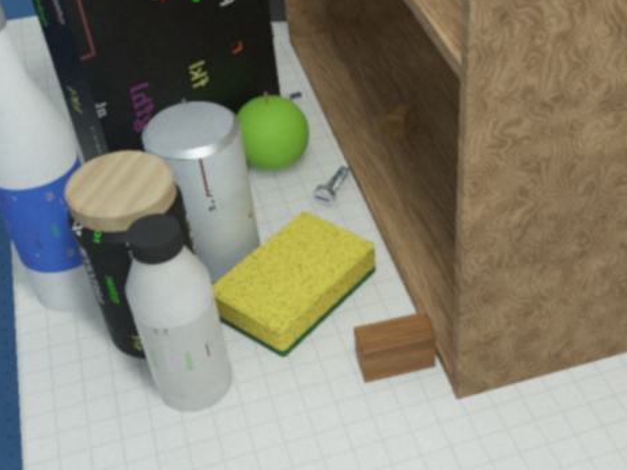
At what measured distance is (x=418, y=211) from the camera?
2.354 feet

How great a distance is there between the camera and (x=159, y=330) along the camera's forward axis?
21.57 inches

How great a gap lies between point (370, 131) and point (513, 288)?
311 millimetres

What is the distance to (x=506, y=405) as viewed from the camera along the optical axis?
0.578 m

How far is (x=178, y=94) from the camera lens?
738 millimetres

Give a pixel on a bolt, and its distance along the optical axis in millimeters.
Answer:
[329, 189], 734 millimeters

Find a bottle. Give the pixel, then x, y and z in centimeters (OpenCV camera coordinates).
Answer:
(21, 152), at (-18.1, -5.1, 58.7)

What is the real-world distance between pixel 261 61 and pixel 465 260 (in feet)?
1.126

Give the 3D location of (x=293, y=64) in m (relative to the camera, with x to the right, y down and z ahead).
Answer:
(-0.020, -0.171, 0.916)

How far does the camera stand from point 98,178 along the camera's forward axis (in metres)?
0.575

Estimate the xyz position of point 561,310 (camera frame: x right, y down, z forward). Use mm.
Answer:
(155, 47, 553)

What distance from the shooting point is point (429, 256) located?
26.68 inches

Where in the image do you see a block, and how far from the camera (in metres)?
(395,347), 0.584 metres

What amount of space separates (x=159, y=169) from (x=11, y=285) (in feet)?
4.754

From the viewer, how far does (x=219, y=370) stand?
0.590 metres

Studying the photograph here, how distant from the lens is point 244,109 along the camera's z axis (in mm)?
764
